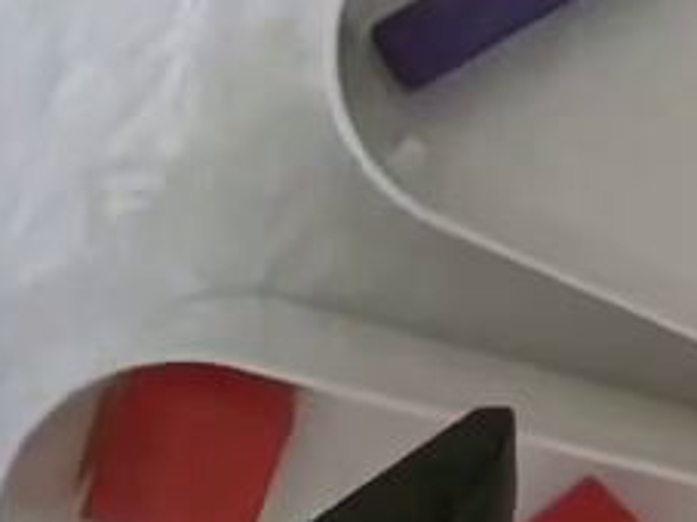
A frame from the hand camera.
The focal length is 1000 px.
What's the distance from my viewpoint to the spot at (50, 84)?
21.2 cm
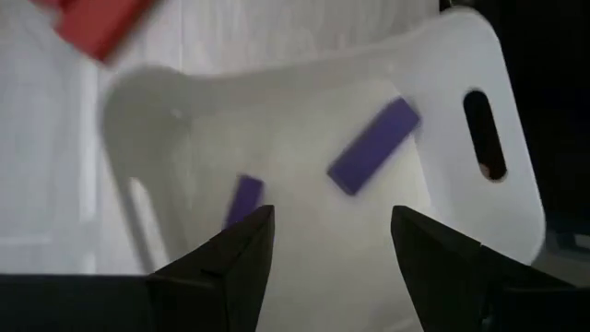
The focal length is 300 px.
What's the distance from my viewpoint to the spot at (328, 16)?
22.4 cm
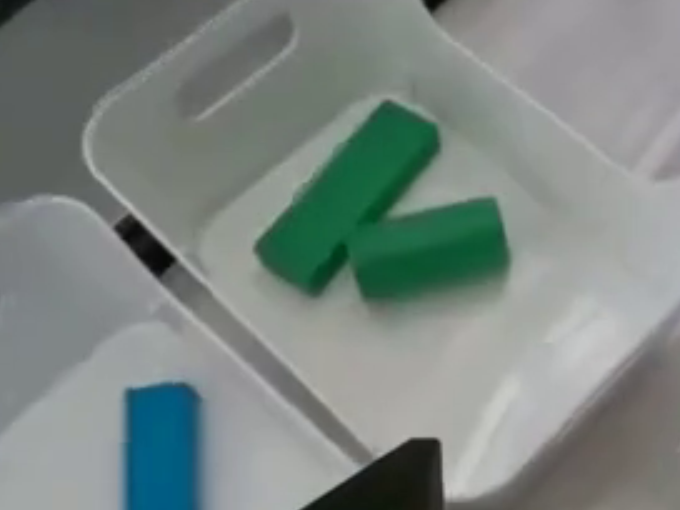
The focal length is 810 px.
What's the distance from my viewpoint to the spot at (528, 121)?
31.6 cm
